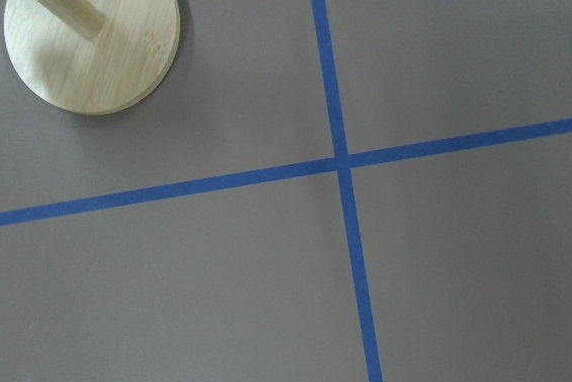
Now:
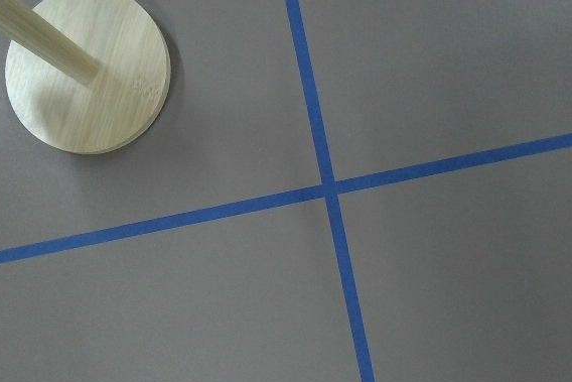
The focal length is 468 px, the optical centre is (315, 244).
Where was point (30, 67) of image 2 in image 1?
[31, 17]
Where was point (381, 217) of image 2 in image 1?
[394, 193]
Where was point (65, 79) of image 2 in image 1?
[68, 32]
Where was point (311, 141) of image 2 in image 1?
[325, 111]
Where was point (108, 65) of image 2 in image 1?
[114, 18]
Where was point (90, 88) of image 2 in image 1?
[94, 43]
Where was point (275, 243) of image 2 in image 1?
[283, 216]
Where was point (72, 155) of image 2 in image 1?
[72, 115]
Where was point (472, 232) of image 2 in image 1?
[488, 213]
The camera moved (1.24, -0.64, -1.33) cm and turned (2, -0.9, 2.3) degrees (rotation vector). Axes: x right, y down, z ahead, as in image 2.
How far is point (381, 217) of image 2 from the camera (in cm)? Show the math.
Same point in image 1: (394, 193)
Lens distortion: small
With the camera's turn undone = (394, 193) rotated by (-2, 0.9, -2.3) degrees = (400, 206)
Parallax in x = 400 - 381 = 19 px
Pixels from centre = 400 - 315 = 85 px
Depth = (focal length · move right - pixels from centre · move ahead) / parallax = (468 · 1.24 - 85 · (-1.33)) / 19 = (580.32 - (-113.05)) / 19 = 693.37 / 19 = 36.5 cm
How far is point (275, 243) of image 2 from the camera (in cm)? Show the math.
Same point in image 1: (283, 216)
Lens distortion: small
With the camera's turn undone = (283, 216) rotated by (-2, 0.9, -2.3) degrees = (290, 234)
Parallax in x = 290 - 275 = 15 px
Pixels from centre = 290 - 315 = -25 px
Depth = (focal length · move right - pixels from centre · move ahead) / parallax = (468 · 1.24 - (-25) · (-1.33)) / 15 = (580.32 - 33.25) / 15 = 547.07 / 15 = 36.5 cm
